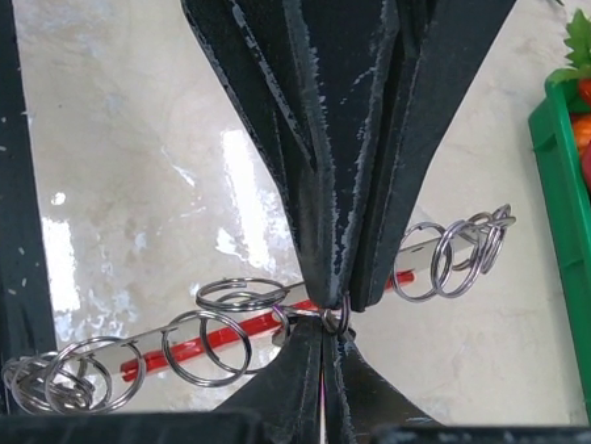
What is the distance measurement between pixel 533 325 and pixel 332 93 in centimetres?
45.3

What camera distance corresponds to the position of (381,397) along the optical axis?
3.32 inches

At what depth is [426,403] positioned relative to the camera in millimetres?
421

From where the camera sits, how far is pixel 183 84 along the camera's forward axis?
0.490 meters

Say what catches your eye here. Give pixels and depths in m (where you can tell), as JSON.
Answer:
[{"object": "green tray", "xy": [578, 259], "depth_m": 0.447}, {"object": "red tag", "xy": [179, 354]}]

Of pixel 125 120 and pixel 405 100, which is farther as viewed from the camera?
pixel 125 120

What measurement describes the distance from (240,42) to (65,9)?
0.456 m

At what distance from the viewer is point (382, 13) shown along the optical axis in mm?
75

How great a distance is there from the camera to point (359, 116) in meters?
0.085

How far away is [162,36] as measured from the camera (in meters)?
0.505

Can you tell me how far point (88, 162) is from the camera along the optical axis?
0.450m

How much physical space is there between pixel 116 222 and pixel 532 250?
383 mm

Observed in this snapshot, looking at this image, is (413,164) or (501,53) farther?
(501,53)

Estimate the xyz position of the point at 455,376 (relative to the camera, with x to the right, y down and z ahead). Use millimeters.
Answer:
(139, 134, 433)

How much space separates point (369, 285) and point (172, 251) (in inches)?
13.46

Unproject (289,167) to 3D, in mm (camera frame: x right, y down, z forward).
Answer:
(-1, -12, 117)

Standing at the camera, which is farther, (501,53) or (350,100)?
(501,53)

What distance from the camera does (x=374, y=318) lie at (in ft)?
1.443
